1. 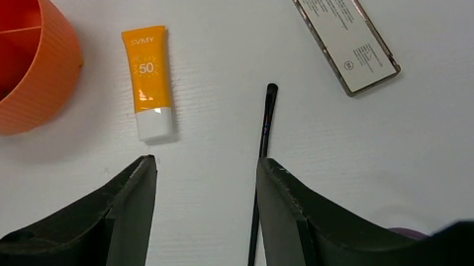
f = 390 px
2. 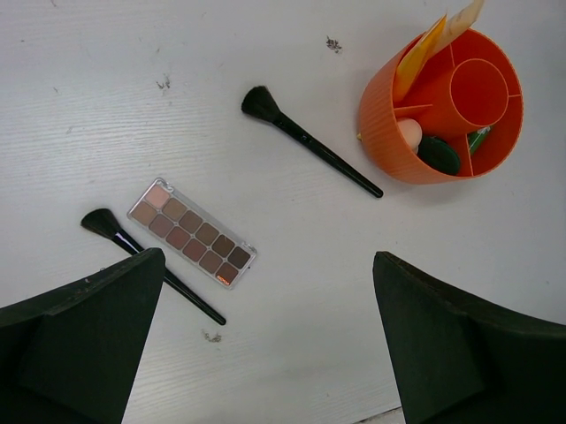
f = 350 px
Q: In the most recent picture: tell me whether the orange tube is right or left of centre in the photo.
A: Right
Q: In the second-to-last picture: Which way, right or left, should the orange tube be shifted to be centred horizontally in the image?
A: Right
